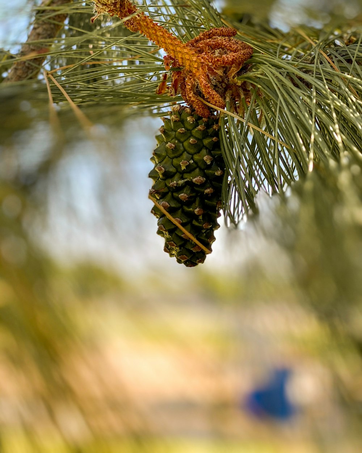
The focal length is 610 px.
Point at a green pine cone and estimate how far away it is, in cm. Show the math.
Position in the image: (188, 182)
Edge pixels: (188, 108), (188, 266)
Apparent size = 266 - 108 = 158 px
Actual size: about 10.8 cm
Depth = focal length * actual size / apparent size = 610 * 10.8 / 158 = 41.7 cm
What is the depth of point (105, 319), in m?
0.216
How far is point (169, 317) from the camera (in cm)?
21.8
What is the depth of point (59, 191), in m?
0.230
